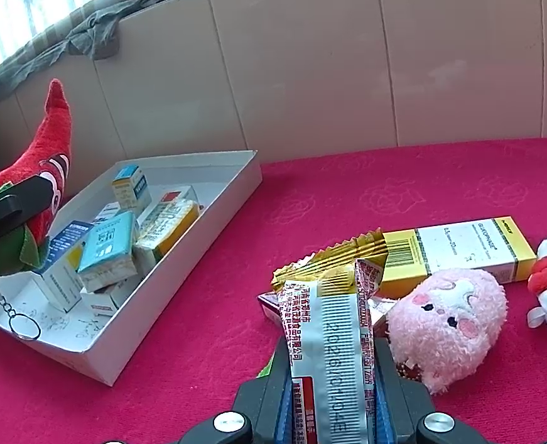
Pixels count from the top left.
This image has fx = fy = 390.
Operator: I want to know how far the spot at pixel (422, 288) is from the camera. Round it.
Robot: 21 centimetres
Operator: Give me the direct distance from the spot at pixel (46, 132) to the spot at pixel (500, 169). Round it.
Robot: 42 centimetres
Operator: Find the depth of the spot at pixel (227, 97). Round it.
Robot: 49 centimetres
